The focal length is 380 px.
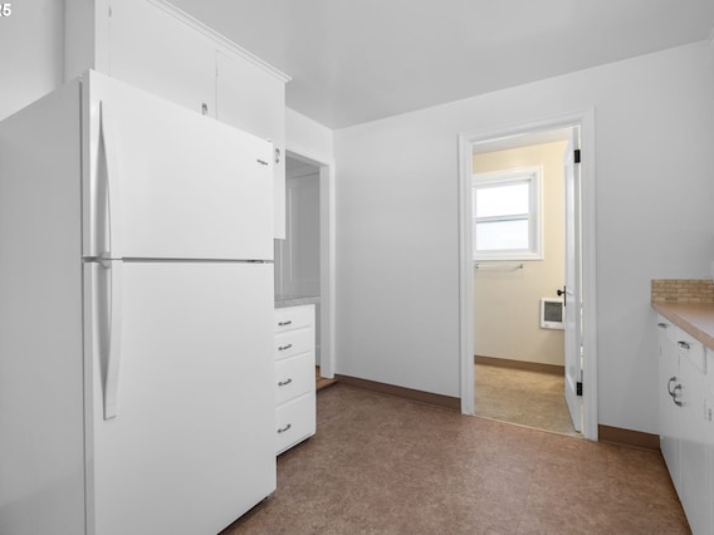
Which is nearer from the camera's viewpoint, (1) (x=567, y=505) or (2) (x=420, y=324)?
(1) (x=567, y=505)

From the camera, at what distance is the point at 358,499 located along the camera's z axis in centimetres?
183

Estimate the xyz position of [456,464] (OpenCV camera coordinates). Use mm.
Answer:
(563, 1110, 2158)

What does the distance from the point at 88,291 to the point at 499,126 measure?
2.73 meters

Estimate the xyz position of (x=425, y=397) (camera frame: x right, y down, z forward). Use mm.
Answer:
(557, 1060, 3117)

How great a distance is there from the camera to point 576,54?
2333 millimetres

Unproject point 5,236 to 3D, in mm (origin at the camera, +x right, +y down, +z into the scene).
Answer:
(-1370, -120, 1485)

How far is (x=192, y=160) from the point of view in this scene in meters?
1.44

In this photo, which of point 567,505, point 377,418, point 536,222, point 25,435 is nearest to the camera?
point 25,435

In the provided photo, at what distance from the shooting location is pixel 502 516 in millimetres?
1709

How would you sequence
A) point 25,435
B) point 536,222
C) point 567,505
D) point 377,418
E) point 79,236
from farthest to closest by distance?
point 536,222
point 377,418
point 567,505
point 25,435
point 79,236

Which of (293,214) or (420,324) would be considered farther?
(293,214)

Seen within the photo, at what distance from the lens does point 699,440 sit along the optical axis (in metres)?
1.36

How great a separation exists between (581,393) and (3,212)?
10.8ft

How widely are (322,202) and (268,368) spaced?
2.13m

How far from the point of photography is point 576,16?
6.53 ft

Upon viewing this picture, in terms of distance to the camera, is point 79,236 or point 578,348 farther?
point 578,348

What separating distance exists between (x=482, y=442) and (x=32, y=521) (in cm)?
223

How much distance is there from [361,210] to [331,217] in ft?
1.01

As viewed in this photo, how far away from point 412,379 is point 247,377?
1.86 m

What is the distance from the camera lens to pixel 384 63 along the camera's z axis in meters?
2.45

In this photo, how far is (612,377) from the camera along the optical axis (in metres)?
2.41

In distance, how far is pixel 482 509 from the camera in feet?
5.78
